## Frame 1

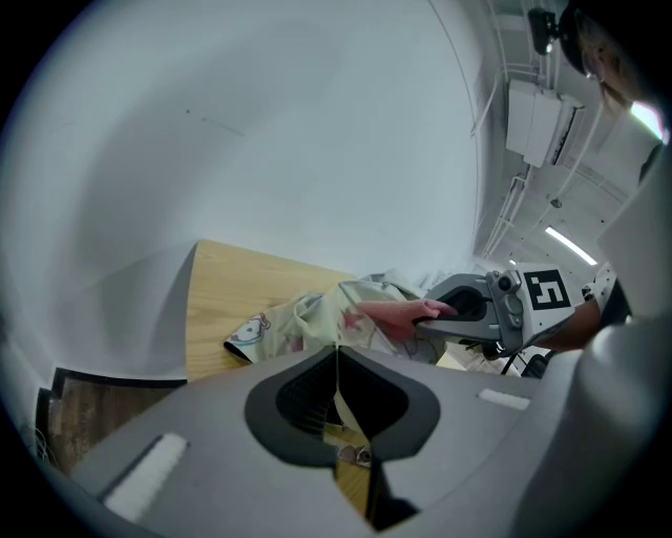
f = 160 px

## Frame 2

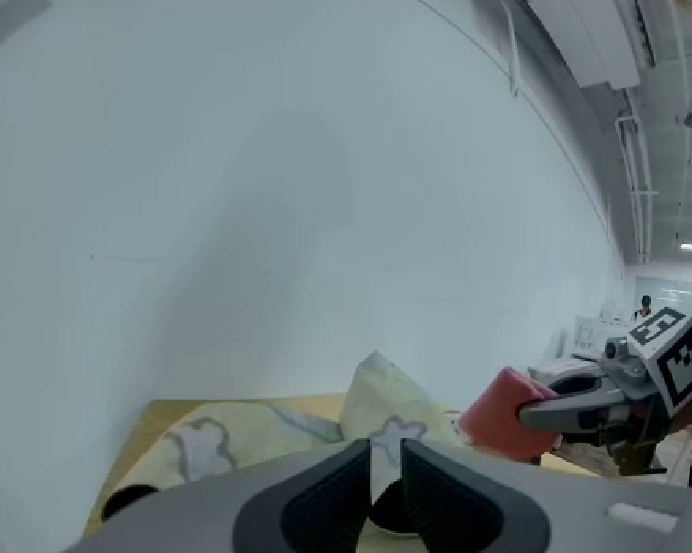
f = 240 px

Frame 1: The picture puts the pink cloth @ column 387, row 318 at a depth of 183 mm.
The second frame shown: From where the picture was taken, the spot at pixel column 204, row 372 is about 399 mm away.
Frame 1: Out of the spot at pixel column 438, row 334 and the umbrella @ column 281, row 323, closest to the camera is the spot at pixel column 438, row 334.
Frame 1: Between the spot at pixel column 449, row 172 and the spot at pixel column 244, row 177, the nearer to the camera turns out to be the spot at pixel column 244, row 177.
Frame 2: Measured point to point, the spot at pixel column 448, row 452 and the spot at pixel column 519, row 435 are 187 mm apart.
